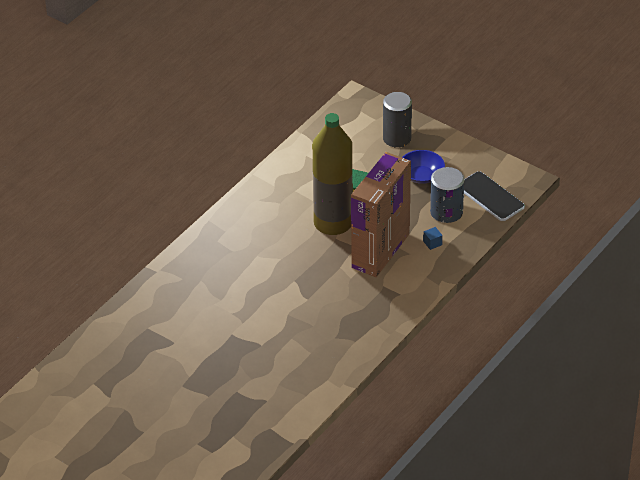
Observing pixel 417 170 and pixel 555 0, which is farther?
pixel 555 0

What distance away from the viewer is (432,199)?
5.05 meters

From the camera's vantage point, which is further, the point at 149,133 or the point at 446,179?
the point at 149,133

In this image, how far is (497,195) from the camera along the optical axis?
201.75 inches

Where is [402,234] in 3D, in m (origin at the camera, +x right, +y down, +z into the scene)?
(0.183, -0.012, 5.008)

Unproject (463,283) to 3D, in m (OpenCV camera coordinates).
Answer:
(0.315, 0.096, 4.966)

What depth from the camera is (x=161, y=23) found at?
7.03m

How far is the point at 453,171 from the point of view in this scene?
5.03m

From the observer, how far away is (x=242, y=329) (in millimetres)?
4849

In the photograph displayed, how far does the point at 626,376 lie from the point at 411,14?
2.04 m

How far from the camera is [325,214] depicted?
5.01 metres

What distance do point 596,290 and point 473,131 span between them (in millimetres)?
1807

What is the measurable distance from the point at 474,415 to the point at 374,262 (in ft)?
1.59

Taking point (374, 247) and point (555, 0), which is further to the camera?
point (555, 0)

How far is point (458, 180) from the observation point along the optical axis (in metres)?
5.01

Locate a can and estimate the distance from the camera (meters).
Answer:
(397, 119), 5.187 meters

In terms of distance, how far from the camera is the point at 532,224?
636.9 cm

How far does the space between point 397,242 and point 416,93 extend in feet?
6.02
